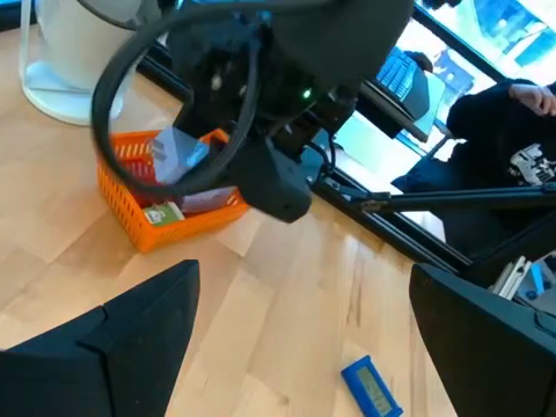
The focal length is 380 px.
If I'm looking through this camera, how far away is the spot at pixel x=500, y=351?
7 cm or so.

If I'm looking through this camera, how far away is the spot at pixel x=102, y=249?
33 cm or so.

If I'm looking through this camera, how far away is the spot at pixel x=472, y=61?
295 cm or so.

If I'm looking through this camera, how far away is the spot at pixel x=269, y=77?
21 cm or so.

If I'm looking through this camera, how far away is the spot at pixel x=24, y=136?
36 cm or so.

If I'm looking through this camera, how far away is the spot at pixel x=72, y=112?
40 cm or so.

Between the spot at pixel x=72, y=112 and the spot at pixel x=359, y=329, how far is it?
The distance is about 40 cm.

